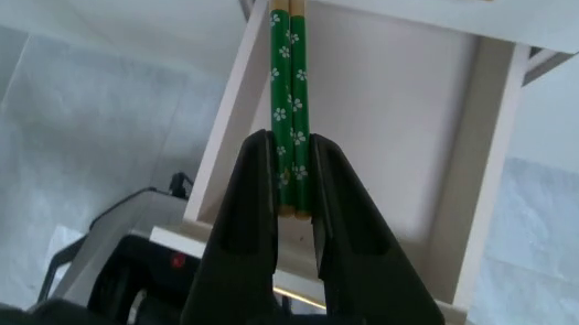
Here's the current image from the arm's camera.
Would you say the surface at (104,67) or the surface at (499,26) is farther from the camera?
Answer: As for the surface at (104,67) and the surface at (499,26), the farther away is the surface at (104,67).
Would you say the surface at (475,195) or the surface at (3,88) is farther from the camera?
Answer: As for the surface at (475,195) and the surface at (3,88), the farther away is the surface at (3,88).
Distance of the surface at (178,93) from the lens? A rough figure will do.
Answer: The estimated depth of the surface at (178,93) from the camera is 995 mm.
distance from camera to the surface at (120,128)? A rough figure will do.
Answer: From the viewpoint of this photo, the surface at (120,128) is 999 mm away.
